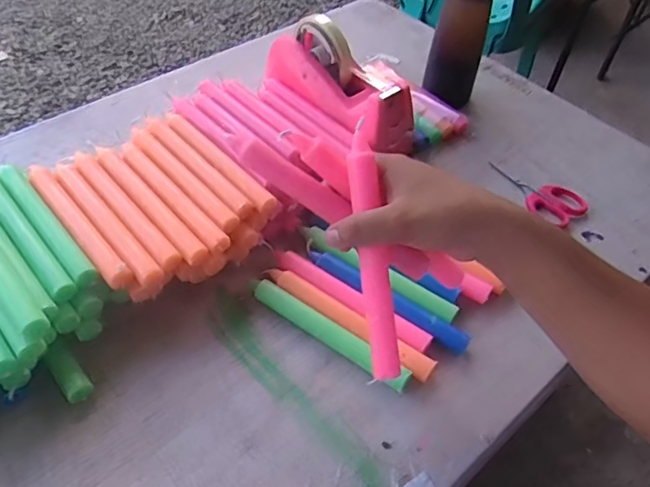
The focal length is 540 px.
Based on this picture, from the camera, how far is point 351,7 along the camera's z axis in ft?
2.758

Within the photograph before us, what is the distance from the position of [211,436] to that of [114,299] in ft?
0.474

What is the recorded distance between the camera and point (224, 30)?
1941mm

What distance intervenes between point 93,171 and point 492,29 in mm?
1181

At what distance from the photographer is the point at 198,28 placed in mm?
1946

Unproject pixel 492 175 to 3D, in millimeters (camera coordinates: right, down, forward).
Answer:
(189, -77, 604)

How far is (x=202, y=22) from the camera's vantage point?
1971 mm

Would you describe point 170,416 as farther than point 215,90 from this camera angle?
No

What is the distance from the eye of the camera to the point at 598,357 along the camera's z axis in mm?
363

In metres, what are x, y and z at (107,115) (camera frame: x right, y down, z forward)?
(-0.258, -0.152, 0.640)

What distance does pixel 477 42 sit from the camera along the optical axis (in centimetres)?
61.5

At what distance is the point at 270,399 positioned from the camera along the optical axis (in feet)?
1.399

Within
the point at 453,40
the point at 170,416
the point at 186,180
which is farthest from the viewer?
the point at 453,40

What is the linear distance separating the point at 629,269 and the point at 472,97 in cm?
28.7

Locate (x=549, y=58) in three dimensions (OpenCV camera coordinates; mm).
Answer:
(1022, -841, 2437)

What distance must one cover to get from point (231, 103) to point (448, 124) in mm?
246

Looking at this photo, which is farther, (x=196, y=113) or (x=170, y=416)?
(x=196, y=113)

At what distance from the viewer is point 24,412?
407 millimetres

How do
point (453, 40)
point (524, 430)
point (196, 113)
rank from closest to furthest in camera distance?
1. point (196, 113)
2. point (453, 40)
3. point (524, 430)

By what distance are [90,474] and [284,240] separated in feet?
0.829

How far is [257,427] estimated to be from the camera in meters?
0.412

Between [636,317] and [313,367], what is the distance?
0.240 metres

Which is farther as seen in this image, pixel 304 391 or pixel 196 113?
pixel 196 113
